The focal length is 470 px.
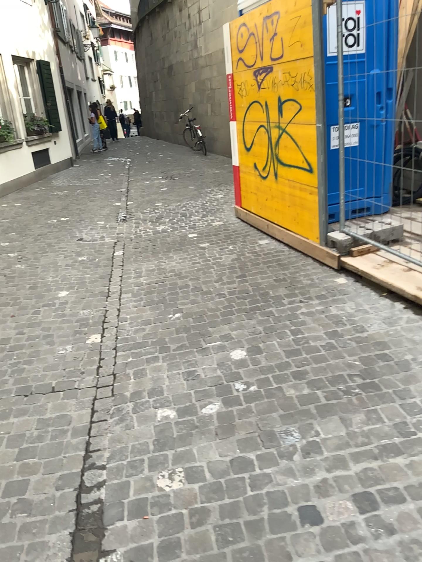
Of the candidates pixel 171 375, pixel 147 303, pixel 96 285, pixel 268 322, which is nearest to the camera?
pixel 171 375

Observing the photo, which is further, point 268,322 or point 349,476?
point 268,322

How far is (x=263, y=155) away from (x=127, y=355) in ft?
9.00

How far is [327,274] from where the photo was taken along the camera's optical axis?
12.5 ft

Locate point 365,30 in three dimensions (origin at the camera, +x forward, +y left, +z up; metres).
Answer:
(4.26, -1.41, 2.23)

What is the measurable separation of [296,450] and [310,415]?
0.25m

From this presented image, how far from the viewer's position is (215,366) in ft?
8.95

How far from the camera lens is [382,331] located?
2869 millimetres

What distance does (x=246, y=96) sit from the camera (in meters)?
4.97

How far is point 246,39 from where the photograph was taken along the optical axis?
4746 millimetres

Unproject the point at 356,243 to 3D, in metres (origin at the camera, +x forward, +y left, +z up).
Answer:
(3.90, -1.22, 0.26)

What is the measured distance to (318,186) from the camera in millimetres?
3920

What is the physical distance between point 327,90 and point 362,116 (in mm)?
470

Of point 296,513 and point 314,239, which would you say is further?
point 314,239

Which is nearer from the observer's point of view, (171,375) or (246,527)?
(246,527)

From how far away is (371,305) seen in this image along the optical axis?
321 cm

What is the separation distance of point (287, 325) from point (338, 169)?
2.23 meters

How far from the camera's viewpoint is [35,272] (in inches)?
176

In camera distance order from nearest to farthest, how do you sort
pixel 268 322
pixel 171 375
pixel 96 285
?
pixel 171 375 → pixel 268 322 → pixel 96 285

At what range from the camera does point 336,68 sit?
424 cm

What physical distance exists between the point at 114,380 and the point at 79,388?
199mm

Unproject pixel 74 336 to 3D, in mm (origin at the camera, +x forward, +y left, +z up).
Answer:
(3242, 939, -424)

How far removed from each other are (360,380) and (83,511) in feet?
4.81
